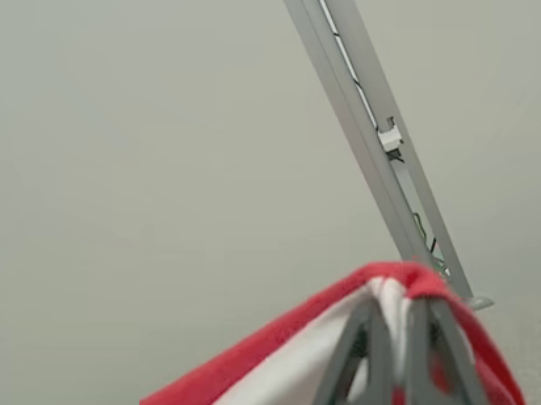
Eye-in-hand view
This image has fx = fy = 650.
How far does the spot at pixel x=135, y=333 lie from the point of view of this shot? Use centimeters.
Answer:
89.5 cm
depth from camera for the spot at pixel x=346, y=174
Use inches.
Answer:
30.3 in
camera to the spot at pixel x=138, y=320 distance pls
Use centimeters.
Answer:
88.9 cm
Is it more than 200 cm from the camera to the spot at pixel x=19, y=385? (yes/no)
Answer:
No
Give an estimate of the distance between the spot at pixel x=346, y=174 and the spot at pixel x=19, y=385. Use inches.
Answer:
21.6 in
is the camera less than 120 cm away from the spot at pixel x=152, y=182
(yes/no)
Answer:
Yes
